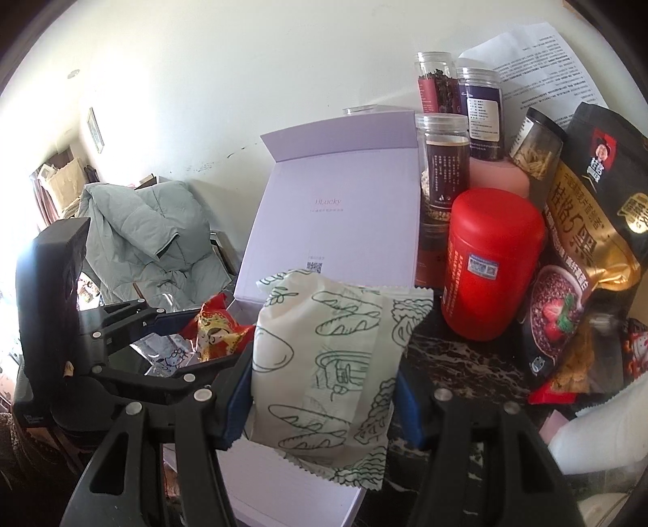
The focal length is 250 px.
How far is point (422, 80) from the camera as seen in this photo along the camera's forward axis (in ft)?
0.764

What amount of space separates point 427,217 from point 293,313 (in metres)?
0.228

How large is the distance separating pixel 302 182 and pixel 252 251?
118mm

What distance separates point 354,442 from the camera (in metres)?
0.084

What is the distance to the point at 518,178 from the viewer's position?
203mm

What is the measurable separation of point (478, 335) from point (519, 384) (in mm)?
79

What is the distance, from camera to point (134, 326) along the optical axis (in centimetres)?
14.8

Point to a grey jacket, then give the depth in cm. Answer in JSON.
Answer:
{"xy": [150, 226], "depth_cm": 64.3}

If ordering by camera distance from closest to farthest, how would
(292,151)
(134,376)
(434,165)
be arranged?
(134,376)
(434,165)
(292,151)

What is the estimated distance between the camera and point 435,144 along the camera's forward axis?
20.2 cm

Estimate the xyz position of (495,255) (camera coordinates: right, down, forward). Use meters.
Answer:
(0.145, -0.021, 0.171)

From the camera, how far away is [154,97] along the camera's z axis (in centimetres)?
55.4

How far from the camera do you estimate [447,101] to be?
0.230 m

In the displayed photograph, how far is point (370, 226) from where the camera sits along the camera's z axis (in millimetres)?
266

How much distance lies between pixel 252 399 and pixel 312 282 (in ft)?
0.182

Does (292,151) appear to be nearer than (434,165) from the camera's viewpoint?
No

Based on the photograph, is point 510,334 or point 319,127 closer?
point 510,334

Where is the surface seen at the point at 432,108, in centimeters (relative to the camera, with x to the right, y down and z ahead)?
(14.8, -22.9, 24.9)
